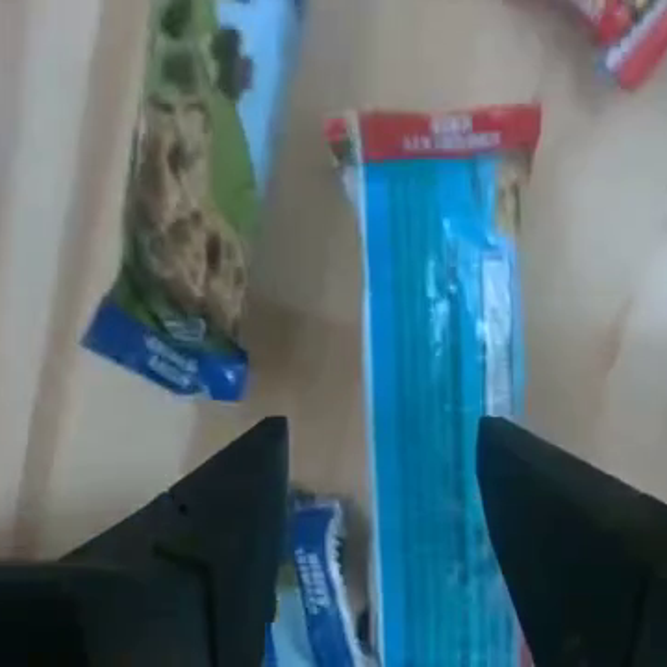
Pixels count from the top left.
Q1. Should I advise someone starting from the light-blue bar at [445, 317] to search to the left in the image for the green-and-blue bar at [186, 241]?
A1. Yes.

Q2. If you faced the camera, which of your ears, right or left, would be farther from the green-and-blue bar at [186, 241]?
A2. Left.

